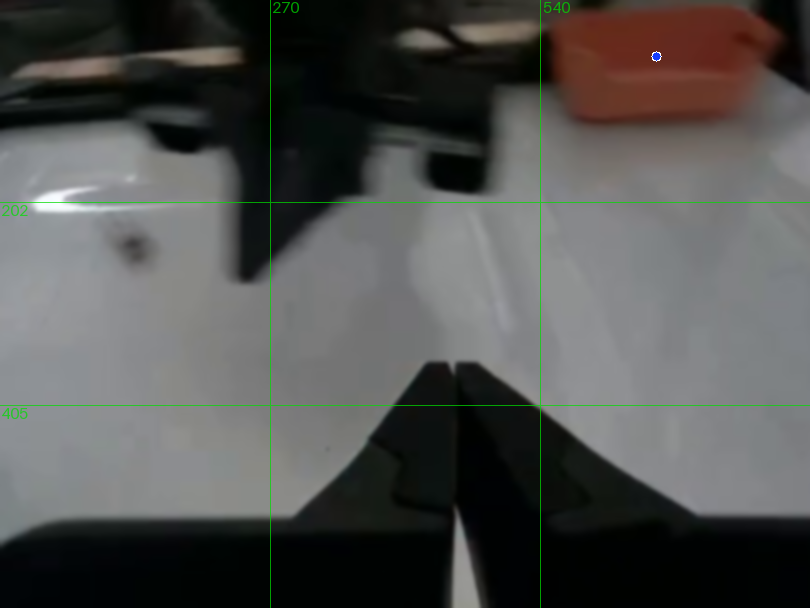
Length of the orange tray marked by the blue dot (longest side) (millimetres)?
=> 165 mm
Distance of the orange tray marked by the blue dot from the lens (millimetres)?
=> 530 mm
